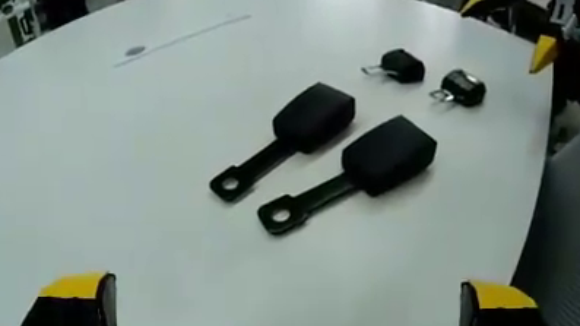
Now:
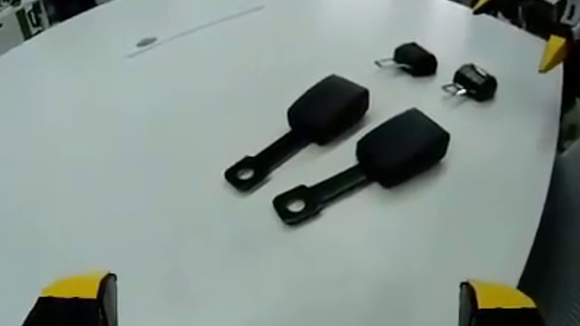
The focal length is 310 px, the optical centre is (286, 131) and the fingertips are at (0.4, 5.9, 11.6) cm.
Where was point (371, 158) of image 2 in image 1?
[357, 167]
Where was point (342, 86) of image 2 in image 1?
[328, 95]
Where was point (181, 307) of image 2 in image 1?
[171, 313]
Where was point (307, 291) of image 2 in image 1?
[293, 299]
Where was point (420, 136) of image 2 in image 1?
[406, 144]
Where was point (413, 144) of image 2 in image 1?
[399, 152]
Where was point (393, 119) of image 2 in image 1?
[379, 126]
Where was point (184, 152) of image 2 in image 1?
[171, 162]
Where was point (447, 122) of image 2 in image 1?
[434, 128]
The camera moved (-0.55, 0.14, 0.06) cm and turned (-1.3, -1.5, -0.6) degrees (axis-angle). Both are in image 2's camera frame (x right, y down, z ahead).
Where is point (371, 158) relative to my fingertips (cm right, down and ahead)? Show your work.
Same point in image 1: (357, 167)
Lens distortion: small
Corrected for the turn = (357, 167) rotated by (1.3, 1.5, 0.6) degrees = (365, 161)
Shift in x = 365 - 371 = -6 px, too small to triangulate
Depth ~ 23.8 cm
Right of the camera ~ 6.8 cm
Down from the camera ~ 2.1 cm
From the fingertips = (right, down, depth) - fingertips = (6.8, 2.1, 23.8) - (0.4, 5.9, 11.6) = (6.4, -3.8, 12.2) cm
Would closing now pinch that exact spot? no
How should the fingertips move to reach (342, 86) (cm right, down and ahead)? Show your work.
Same point in image 1: (328, 95)
Lens distortion: small
Corrected for the turn = (328, 95) rotated by (1.3, 1.5, 0.6) degrees = (337, 88)
Shift in x = 337 - 342 = -5 px, too small to triangulate
Depth ~ 29.5 cm
Right of the camera ~ 5.5 cm
Down from the camera ~ -4.3 cm
From the fingertips = (right, down, depth) - fingertips = (5.5, -4.3, 29.5) - (0.4, 5.9, 11.6) = (5.1, -10.2, 17.9) cm
Would closing now pinch that exact spot? no
